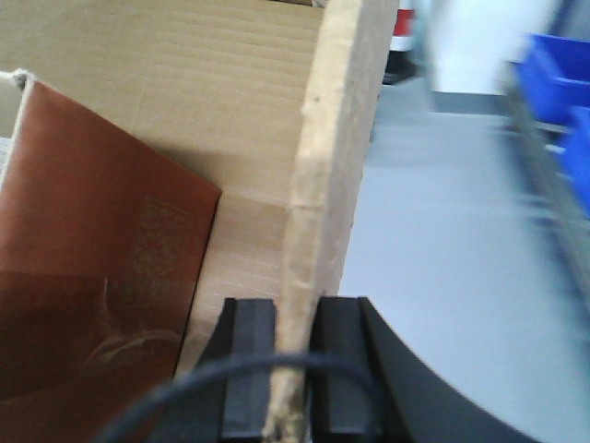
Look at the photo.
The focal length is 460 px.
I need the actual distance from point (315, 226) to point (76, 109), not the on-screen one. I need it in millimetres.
approx. 124 mm

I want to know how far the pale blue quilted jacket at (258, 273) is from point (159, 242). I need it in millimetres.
This image doesn't seem to have a pale blue quilted jacket in it.

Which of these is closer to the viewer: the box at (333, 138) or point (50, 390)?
the box at (333, 138)

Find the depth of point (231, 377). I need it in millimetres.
approx. 81 mm

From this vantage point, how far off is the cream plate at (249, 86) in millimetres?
I can't find the cream plate in this picture.

